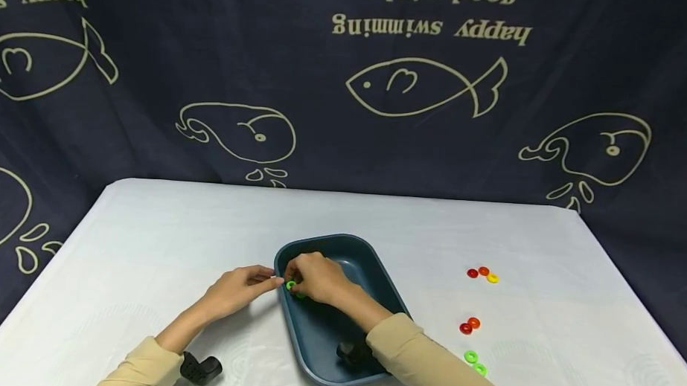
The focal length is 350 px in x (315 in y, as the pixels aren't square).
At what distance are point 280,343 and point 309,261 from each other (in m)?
0.141

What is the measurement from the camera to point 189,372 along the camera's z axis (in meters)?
0.383

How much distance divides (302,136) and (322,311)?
0.328 metres

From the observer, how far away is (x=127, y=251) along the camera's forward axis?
56.3 cm

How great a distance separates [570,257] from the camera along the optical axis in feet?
2.234

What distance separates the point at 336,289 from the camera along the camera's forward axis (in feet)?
1.454

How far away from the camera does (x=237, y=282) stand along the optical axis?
45.8cm

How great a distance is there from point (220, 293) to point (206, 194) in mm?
323

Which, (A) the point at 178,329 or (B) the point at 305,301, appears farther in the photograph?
(B) the point at 305,301

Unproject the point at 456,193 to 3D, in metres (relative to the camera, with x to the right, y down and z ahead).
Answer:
(0.230, 0.002, 0.752)

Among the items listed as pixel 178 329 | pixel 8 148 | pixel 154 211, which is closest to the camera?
pixel 178 329

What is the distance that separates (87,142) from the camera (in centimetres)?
62.0

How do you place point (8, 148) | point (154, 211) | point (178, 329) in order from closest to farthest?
point (178, 329) → point (8, 148) → point (154, 211)

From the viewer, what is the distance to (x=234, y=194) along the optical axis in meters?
0.695

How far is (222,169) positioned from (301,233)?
0.794 feet

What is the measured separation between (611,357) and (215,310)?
0.574 metres

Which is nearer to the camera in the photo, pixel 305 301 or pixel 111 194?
pixel 305 301

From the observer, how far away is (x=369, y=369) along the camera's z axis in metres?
0.470

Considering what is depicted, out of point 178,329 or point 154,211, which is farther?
point 154,211

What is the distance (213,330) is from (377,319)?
0.819ft

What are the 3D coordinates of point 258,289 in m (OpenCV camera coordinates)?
(-0.115, 0.147, 0.459)

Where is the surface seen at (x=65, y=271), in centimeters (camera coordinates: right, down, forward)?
(-46.5, 14.8, 53.0)

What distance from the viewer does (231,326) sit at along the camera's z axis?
49.9cm
